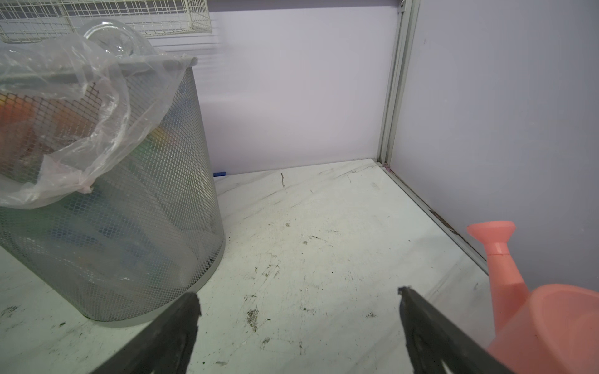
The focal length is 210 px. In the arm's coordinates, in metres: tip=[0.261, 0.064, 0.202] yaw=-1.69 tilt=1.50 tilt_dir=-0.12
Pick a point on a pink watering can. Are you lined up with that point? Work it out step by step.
Pink watering can: at (546, 340)
Where the gripper would land, going straight down: below the image
Gap right in the image ≈ 0.169 m
Gap up in the image ≈ 0.015 m
Image right, in the arm's axes = (cos(yaw), sin(yaw)) = (cos(-1.69), sin(-1.69)) = (-0.119, -0.993)
Image up, in the arm's axes = (-sin(yaw), cos(yaw)) = (0.993, -0.119)
Move = gap right · image right + gap up · image up = 0.169 · (-0.119, -0.993) + 0.015 · (0.993, -0.119) = (-0.005, -0.170) m
Goal = tip + move = (0.261, 0.064) + (-0.005, -0.170) = (0.256, -0.106) m
Length of the move = √((-0.005)² + (-0.170)²) = 0.170 m
Lined up (within 0.02 m)? 0.170 ≥ 0.02, so no
